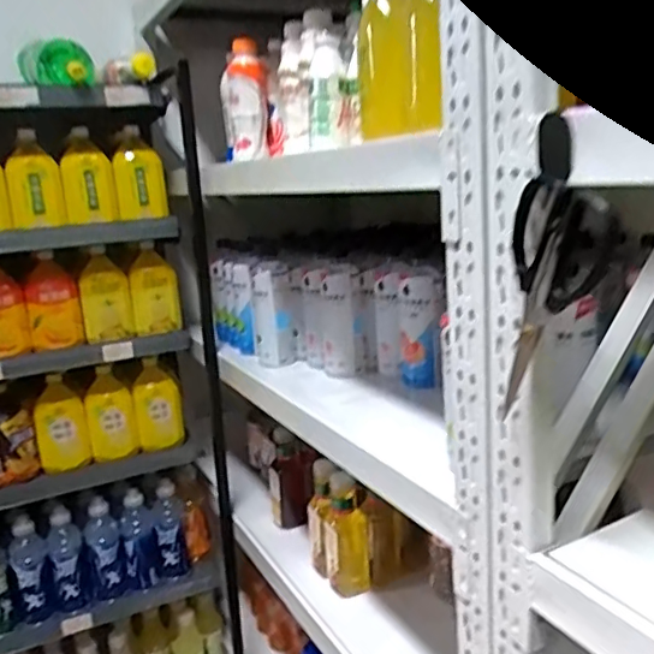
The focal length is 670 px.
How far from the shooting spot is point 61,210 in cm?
134.9

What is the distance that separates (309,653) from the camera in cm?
136.7

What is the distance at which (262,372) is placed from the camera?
1.270 metres

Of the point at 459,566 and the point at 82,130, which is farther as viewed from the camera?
the point at 82,130

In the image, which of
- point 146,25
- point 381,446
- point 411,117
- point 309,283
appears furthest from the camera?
point 146,25

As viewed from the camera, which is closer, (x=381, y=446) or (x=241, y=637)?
(x=381, y=446)

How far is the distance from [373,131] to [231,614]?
1.240m

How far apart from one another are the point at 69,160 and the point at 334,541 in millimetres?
868

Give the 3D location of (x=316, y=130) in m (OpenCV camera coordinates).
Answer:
(-0.013, -0.258, 0.879)

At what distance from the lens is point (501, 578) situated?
2.036 ft

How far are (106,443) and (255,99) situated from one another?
2.514 ft

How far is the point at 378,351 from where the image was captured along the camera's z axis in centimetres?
112.0

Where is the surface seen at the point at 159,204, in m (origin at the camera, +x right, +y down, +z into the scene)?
(-0.360, -0.262, 1.438)

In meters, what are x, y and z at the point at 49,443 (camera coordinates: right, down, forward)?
(-0.564, 0.236, 1.363)

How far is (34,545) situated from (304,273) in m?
0.806

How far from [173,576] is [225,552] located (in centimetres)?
12.3

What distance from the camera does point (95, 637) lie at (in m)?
1.526

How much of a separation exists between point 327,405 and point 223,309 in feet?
1.241

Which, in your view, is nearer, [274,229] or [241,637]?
[274,229]

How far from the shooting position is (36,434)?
53.11 inches

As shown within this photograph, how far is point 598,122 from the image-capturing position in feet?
1.510

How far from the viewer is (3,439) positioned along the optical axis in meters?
1.302

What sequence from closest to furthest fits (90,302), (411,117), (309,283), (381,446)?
(411,117)
(381,446)
(309,283)
(90,302)
